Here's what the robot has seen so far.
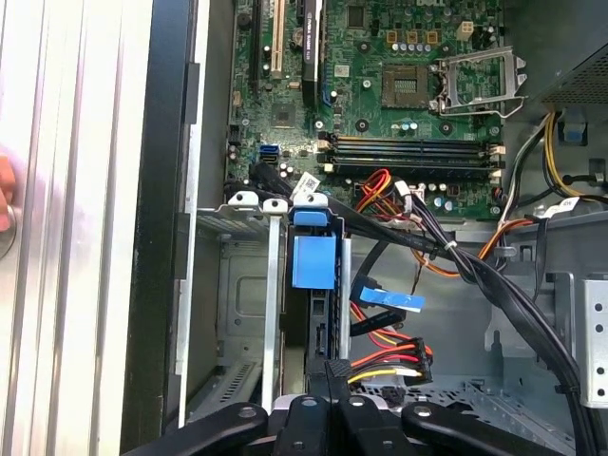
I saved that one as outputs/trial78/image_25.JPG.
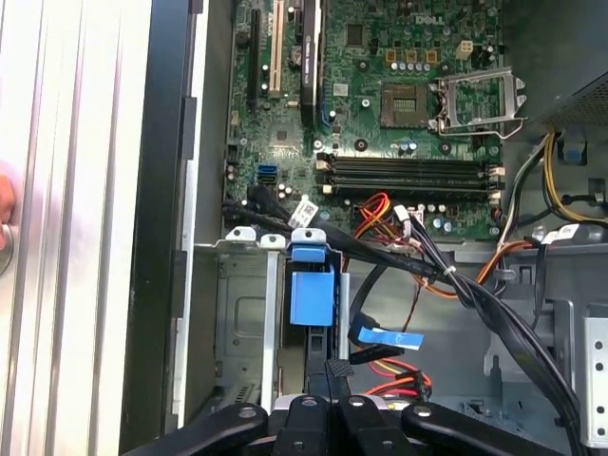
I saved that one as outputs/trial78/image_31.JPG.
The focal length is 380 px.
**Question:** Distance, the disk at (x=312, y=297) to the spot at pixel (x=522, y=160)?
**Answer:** Around 26.9 cm, point to point.

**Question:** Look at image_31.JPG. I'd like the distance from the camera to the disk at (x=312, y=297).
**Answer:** It's 18.8 cm away.

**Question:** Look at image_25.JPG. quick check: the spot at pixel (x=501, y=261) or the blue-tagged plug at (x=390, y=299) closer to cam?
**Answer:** The blue-tagged plug at (x=390, y=299), by the look of it.

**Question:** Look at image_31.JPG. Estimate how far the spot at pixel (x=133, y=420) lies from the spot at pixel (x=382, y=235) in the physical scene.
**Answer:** That's roughly 19.7 cm.

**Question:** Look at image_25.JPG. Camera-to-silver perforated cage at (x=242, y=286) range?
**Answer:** The camera is 34.2 cm from the silver perforated cage at (x=242, y=286).

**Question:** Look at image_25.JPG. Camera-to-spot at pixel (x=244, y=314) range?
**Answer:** 33.9 cm or so.

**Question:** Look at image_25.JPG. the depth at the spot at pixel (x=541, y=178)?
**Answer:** I'd say 33.9 cm.

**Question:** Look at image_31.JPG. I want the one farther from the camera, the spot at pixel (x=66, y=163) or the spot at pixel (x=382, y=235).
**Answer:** Farther: the spot at pixel (x=66, y=163)

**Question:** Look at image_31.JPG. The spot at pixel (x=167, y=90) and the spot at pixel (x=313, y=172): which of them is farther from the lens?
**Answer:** The spot at pixel (x=313, y=172) sits farther back.

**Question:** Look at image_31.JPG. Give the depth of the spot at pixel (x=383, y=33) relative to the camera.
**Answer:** Roughly 34.5 cm.

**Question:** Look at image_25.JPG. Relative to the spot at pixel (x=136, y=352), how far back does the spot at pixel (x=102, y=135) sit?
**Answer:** by 19.1 cm

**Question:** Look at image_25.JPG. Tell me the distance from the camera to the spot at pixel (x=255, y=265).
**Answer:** Depth: 34.3 cm.

